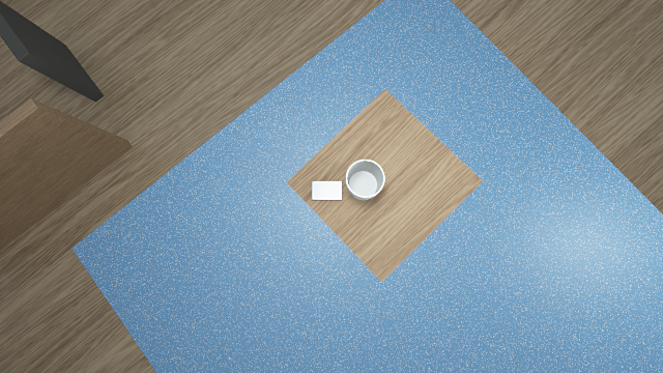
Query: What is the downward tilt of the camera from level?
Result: 82°
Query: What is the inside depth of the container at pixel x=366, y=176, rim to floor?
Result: 9.9 centimetres
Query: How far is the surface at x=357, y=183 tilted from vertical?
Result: 90°
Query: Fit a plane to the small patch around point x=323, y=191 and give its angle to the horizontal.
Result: 0°
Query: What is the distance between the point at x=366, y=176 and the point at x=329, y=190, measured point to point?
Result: 9.5 centimetres
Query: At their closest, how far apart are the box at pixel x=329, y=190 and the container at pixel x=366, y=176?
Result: 1.2 centimetres
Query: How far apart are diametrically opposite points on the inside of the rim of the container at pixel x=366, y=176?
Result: 7.7 centimetres
